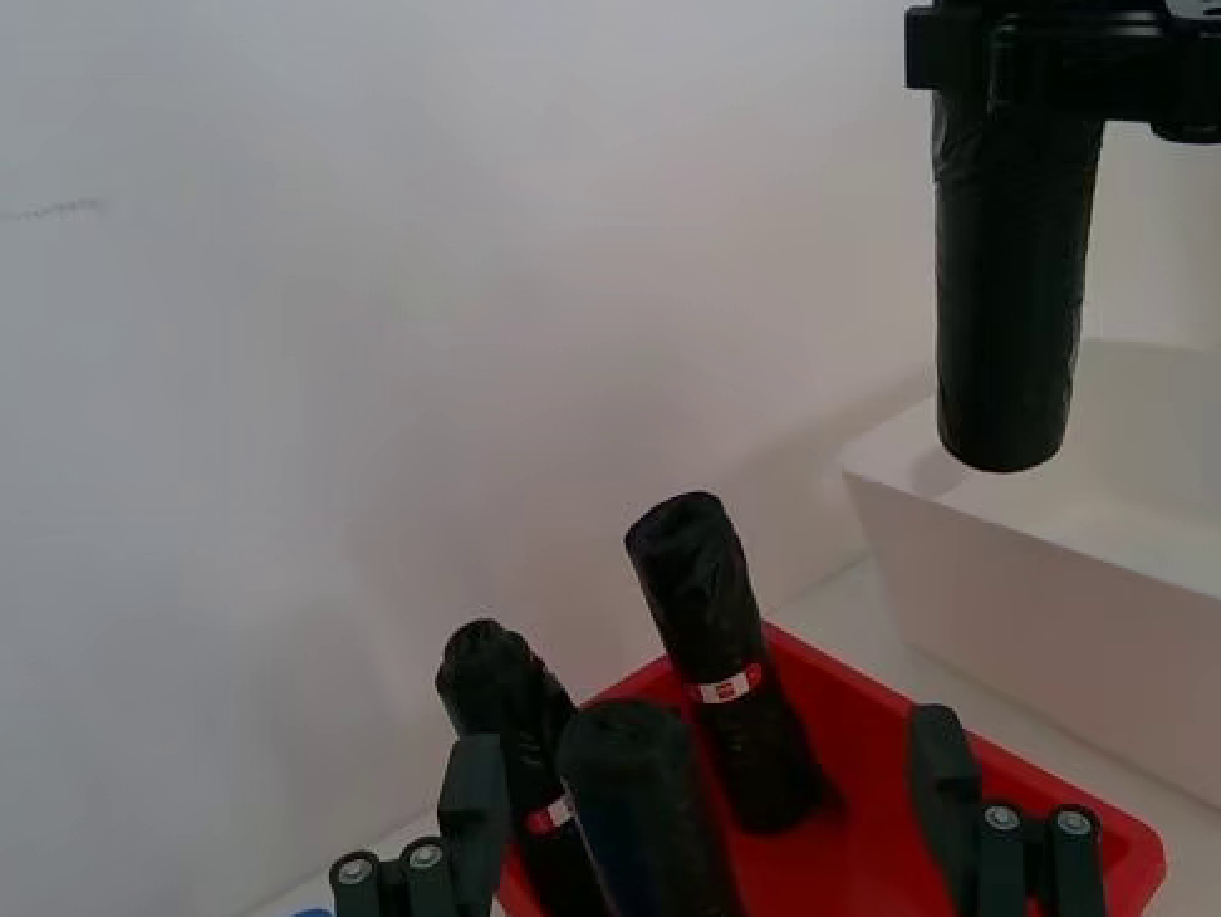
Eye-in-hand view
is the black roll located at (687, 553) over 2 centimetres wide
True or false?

True

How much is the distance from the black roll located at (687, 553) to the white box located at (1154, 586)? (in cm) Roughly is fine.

They're about 17 centimetres apart.

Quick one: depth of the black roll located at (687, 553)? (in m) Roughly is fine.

Maybe 0.39 metres.

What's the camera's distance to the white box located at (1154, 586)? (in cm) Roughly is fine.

Somewhere near 36 centimetres.

